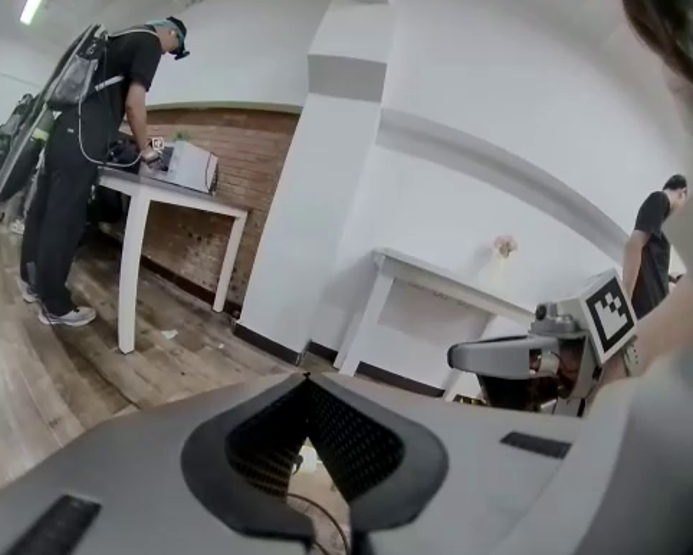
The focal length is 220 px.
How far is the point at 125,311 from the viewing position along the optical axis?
612mm

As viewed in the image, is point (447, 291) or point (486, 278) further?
point (486, 278)

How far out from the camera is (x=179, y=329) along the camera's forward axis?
991 mm

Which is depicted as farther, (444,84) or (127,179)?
(444,84)

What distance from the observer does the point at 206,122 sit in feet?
4.04

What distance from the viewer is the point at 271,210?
3.573 feet

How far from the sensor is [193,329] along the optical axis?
106.0cm

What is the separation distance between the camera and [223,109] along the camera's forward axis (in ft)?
3.96

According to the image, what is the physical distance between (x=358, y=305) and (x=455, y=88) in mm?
1374

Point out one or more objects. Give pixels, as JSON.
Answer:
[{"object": "person", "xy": [82, 168]}]

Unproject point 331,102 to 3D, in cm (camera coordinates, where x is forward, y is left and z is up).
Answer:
(97.8, 4.7, 95.1)

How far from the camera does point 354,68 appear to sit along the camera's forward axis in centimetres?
82.7

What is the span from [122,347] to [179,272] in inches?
36.92

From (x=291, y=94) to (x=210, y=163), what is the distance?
0.68 m

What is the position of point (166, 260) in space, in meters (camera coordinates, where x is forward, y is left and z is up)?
(1.419, 1.486, 0.117)

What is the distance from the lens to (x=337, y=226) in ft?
3.52

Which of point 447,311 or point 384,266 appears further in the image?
point 447,311

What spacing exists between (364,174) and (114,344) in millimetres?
1515
